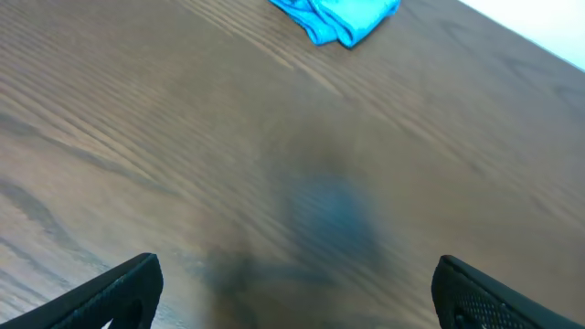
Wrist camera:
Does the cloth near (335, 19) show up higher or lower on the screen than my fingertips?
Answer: Higher.
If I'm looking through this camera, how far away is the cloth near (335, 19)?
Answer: Around 35 cm.
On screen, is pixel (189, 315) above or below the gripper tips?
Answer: Below.
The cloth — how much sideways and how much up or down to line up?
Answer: Right 5 cm; up 7 cm.
